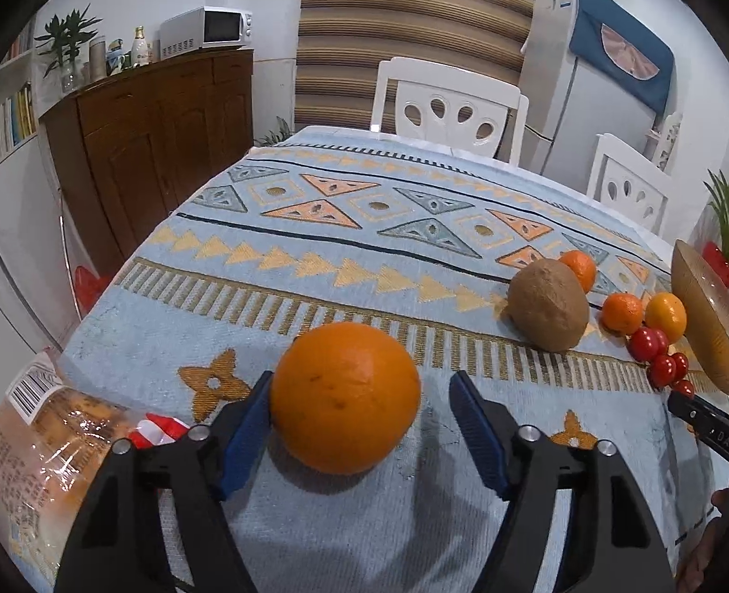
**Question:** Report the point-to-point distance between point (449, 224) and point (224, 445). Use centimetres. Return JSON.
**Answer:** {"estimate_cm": 24.5}

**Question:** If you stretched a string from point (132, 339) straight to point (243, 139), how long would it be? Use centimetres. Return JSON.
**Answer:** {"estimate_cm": 172.5}

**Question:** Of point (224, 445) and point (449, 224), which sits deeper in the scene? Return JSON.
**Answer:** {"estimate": "point (449, 224)"}

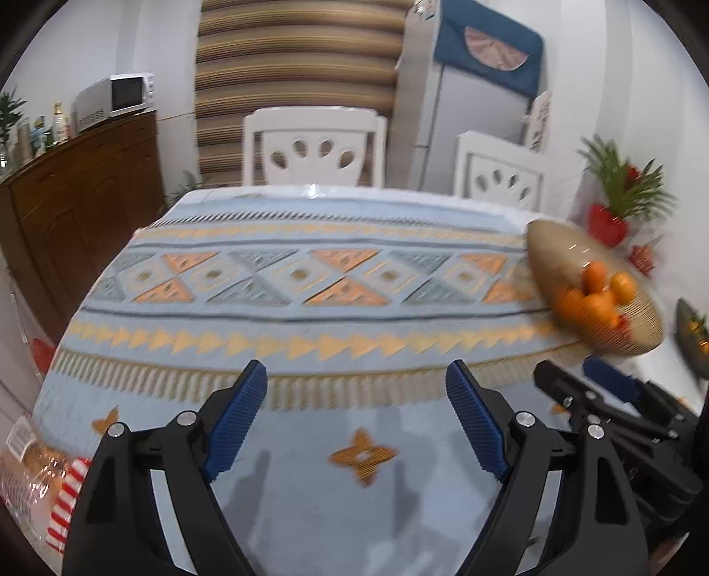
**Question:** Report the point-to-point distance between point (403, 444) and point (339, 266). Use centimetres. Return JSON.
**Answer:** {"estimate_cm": 20.6}

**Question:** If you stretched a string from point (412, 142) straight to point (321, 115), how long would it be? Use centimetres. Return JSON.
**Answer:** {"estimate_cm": 64.5}

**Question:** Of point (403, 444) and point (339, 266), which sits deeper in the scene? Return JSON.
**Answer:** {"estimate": "point (339, 266)"}

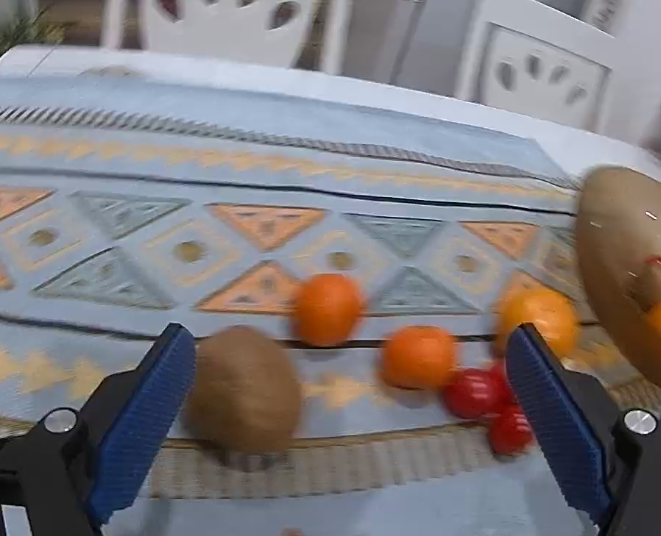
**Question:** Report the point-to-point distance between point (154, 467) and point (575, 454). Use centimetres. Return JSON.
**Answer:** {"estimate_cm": 18.2}

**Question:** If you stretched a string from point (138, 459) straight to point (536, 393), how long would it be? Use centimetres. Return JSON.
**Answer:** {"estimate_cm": 8.9}

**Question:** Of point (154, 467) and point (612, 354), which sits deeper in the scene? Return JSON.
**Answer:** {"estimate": "point (612, 354)"}

